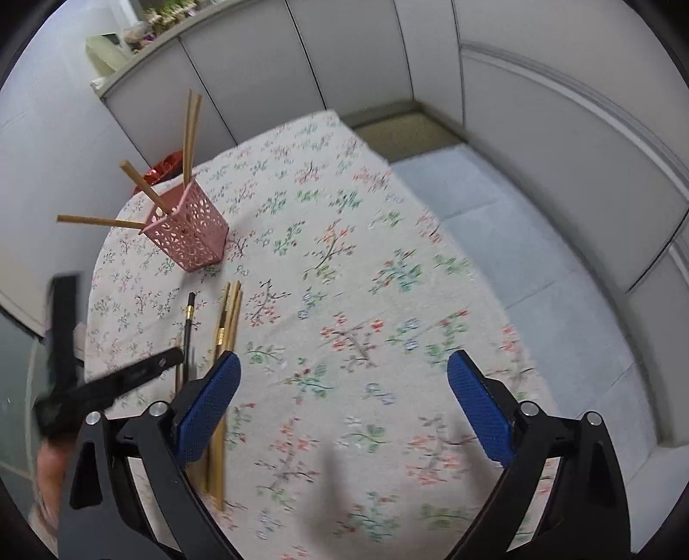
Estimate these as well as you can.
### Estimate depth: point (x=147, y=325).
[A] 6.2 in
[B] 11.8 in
B

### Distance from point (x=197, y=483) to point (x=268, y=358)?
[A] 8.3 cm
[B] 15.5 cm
B

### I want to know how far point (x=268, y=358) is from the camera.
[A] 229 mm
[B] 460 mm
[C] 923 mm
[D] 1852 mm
A

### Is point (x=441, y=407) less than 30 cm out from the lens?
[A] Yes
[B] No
A

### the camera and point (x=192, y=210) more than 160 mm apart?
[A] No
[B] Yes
B

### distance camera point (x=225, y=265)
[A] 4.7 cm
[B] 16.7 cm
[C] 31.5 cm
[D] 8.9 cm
C

